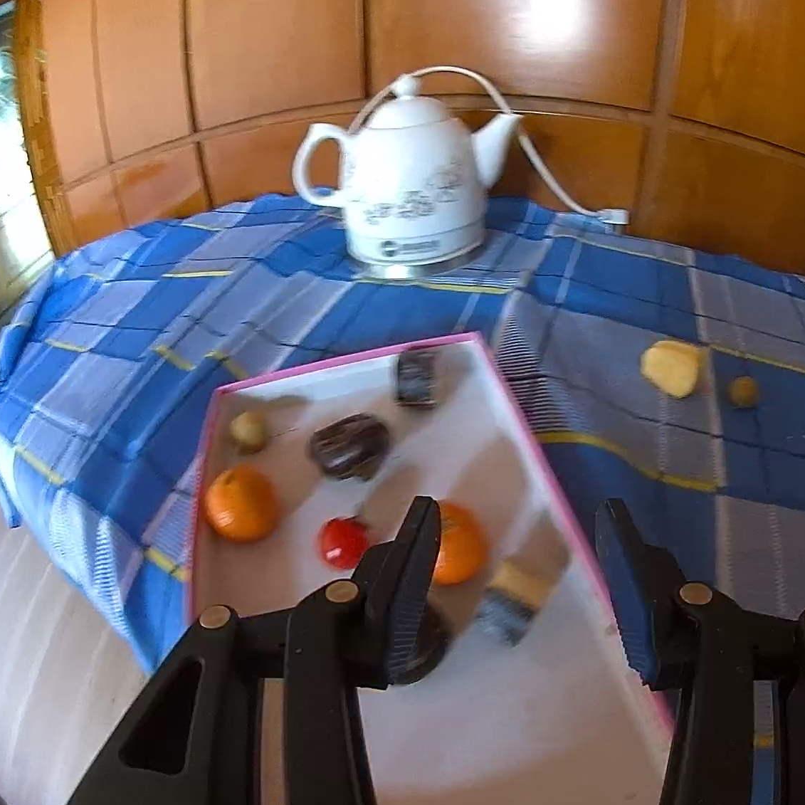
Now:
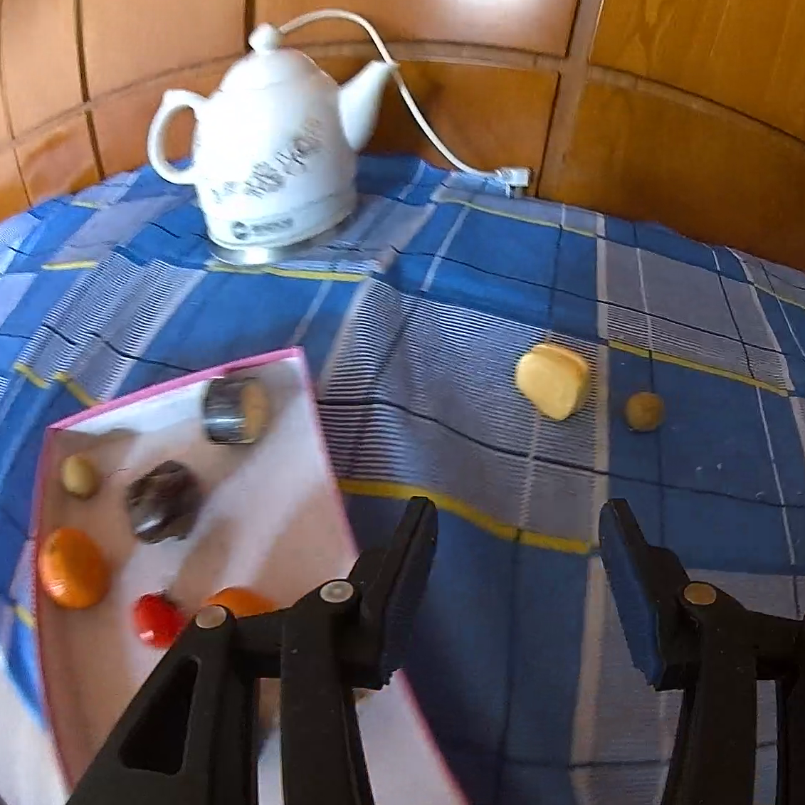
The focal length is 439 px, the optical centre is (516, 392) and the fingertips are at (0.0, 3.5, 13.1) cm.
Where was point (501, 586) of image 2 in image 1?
[652, 512]
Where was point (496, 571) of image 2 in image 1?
[647, 502]
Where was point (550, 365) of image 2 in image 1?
[672, 353]
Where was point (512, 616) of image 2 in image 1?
[664, 532]
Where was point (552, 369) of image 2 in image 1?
[674, 356]
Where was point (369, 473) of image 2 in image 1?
[545, 427]
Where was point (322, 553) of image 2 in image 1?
[511, 489]
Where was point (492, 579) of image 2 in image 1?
[645, 507]
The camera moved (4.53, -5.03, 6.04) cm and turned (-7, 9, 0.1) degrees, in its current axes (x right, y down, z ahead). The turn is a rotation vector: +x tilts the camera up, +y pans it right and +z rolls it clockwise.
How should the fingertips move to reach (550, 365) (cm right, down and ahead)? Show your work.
Match in image 1: (672, 353)
Lens distortion: small
Corrected for the turn = (672, 353) rotated by (7, -9, -0.1) degrees = (600, 301)
Parallax in y = 301 - 365 = -64 px
Pixels from centre = 301 - 392 = -91 px
Depth = (focal length * move down - pixels from centre * move ahead) / parallax = (439 * (-5.03) - (-91) * 6.04) / (-64) = (-2208.17 - (-549.64)) / (-64) = -1658.53 / (-64) = 25.9 cm
Right of the camera = (x - centre x) * depth / focal length = (550 - 516) * 25.9 / 439 = 2.0 cm
Down from the camera = (y - centre y) * depth / focal length = (365 - 392) * 25.9 / 439 = -1.6 cm
From the fingertips = (right, down, depth) - fingertips = (2.0, -1.6, 25.9) - (0.0, 3.5, 13.1) = (2.0, -5.1, 12.8) cm
Would closing now pinch that exact spot? no
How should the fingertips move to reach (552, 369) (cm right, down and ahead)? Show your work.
Match in image 1: (674, 356)
Lens distortion: small
Corrected for the turn = (674, 356) rotated by (7, -9, -0.1) degrees = (602, 304)
Parallax in y = 304 - 369 = -65 px
Pixels from centre = 304 - 392 = -88 px
Depth = (focal length * move down - pixels from centre * move ahead) / parallax = (439 * (-5.03) - (-88) * 6.04) / (-65) = (-2208.17 - (-531.52)) / (-65) = -1676.65 / (-65) = 25.8 cm
Right of the camera = (x - centre x) * depth / focal length = (552 - 516) * 25.8 / 439 = 2.1 cm
Down from the camera = (y - centre y) * depth / focal length = (369 - 392) * 25.8 / 439 = -1.4 cm
From the fingertips = (right, down, depth) - fingertips = (2.1, -1.4, 25.8) - (0.0, 3.5, 13.1) = (2.1, -4.9, 12.7) cm
Would closing now pinch that exact spot? no
